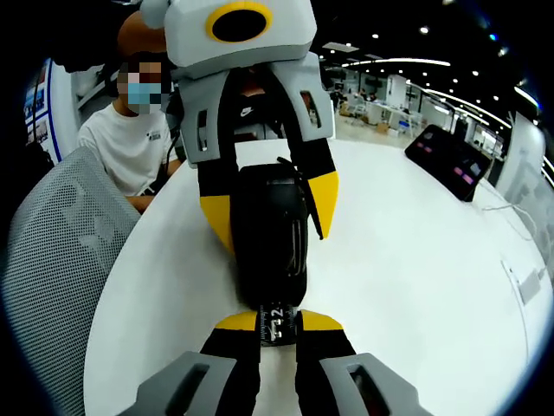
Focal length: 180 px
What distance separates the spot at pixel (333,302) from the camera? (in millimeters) 137 millimeters
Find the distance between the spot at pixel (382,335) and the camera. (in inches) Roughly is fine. 4 inches
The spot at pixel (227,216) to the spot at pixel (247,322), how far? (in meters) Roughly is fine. 0.07 meters
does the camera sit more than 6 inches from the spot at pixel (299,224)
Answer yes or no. no
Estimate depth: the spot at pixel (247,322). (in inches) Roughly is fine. 3 inches
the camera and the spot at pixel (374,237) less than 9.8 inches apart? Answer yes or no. yes
